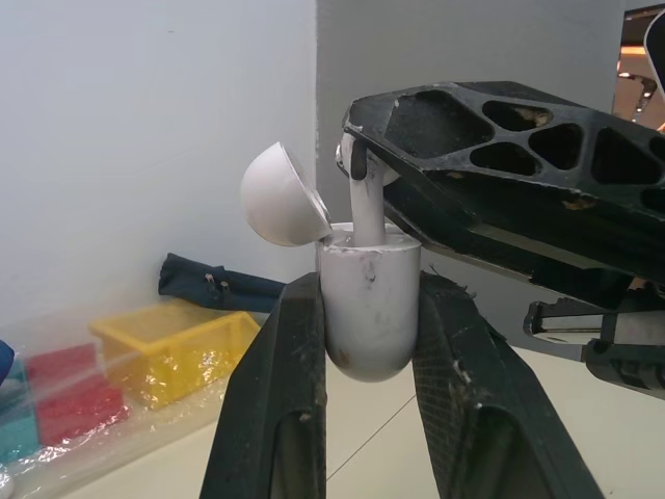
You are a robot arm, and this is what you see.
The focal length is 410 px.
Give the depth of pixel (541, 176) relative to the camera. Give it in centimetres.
6.1
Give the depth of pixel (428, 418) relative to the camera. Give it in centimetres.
7.4
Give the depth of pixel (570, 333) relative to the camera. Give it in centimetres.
12.0
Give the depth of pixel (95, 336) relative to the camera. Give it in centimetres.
51.1
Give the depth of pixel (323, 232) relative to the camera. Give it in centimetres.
8.5
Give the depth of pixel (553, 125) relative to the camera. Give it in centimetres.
6.4
